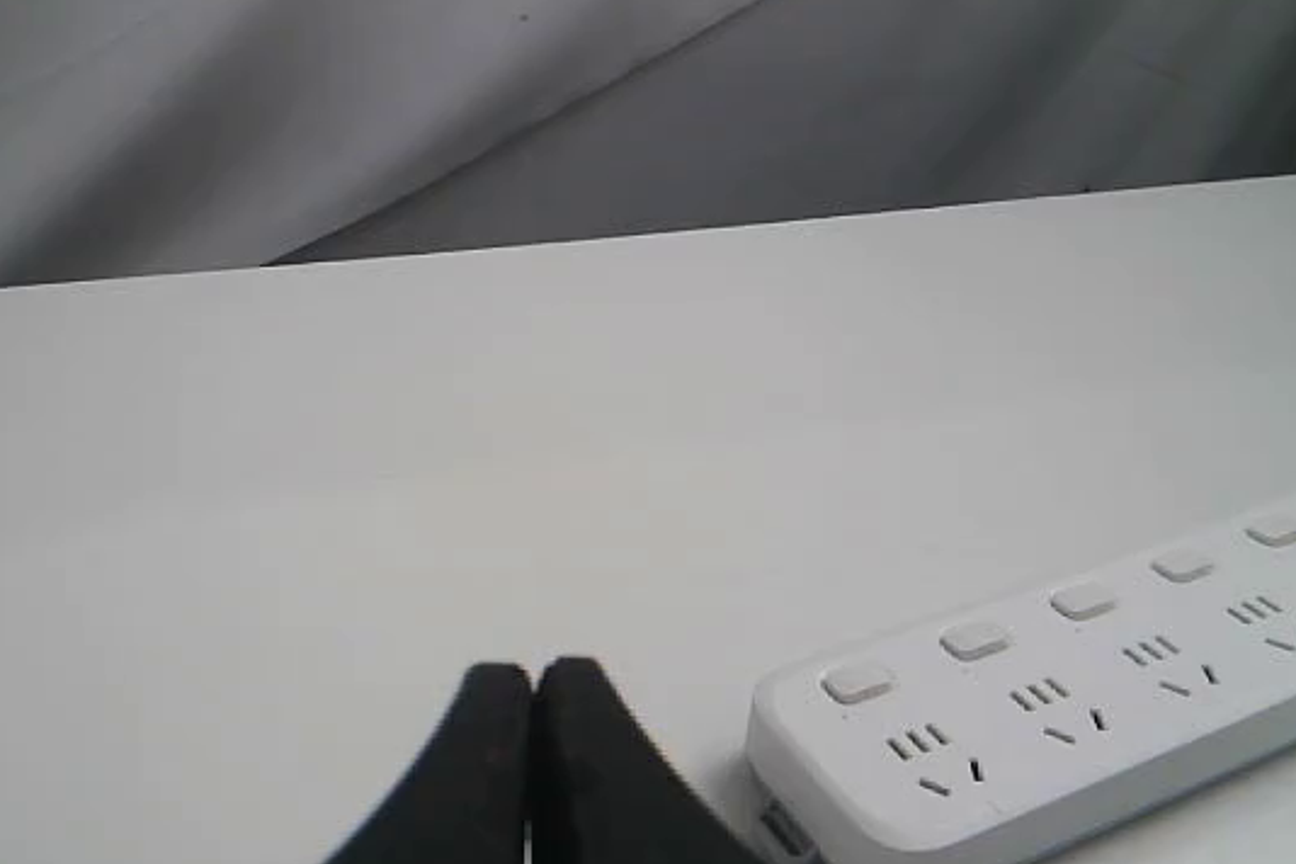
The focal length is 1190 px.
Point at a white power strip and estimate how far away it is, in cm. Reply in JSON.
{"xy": [950, 748], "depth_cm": 30.5}
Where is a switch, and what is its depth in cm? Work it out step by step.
Location: (853, 685)
Edge pixels: (827, 692), (890, 671)
Size in the image = sqrt((890 - 827)**2 + (692 - 671)**2) = 66 px
Physical size ~ 1.9 cm
Distance = focal length * physical size / size in the image = 1190 * 1.9 / 66 = 34.3 cm
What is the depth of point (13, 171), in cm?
85.9
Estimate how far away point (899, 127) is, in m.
1.03
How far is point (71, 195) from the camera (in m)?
0.88
